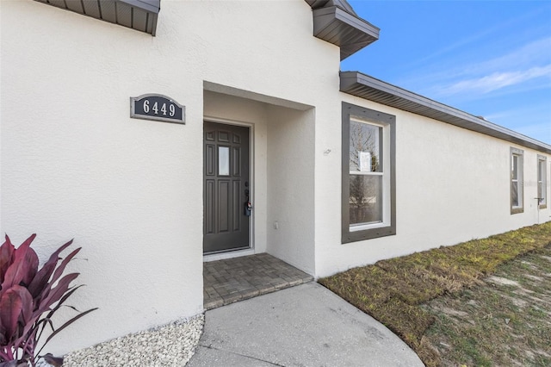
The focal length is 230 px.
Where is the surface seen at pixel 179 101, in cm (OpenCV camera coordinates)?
(-101, -86, 245)

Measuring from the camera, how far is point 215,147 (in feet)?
13.5

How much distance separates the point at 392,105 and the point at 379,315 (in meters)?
3.50

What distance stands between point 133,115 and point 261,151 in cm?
243

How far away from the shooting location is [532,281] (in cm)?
374

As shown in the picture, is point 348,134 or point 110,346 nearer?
point 110,346

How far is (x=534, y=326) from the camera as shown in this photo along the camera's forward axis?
2574 millimetres

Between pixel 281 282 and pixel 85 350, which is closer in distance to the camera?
pixel 85 350

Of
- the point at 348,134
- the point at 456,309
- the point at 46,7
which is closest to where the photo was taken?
the point at 46,7

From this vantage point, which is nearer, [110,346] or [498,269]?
[110,346]

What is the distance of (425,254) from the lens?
4.72 m

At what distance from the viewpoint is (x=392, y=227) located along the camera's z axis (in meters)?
4.34

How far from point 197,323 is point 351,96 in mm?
3773

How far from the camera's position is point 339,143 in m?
3.65

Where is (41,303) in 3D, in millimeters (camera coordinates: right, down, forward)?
(-1461, 751, 1459)

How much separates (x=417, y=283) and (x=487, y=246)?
3.58 meters

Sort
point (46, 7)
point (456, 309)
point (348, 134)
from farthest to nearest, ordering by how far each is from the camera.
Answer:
point (348, 134) → point (456, 309) → point (46, 7)

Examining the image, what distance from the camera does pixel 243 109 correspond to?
165 inches

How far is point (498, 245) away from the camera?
5.67 m

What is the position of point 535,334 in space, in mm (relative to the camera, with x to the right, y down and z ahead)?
(2709, 1577, 2436)

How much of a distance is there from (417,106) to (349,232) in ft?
9.08

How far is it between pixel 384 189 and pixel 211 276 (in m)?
3.41

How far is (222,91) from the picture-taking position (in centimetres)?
289
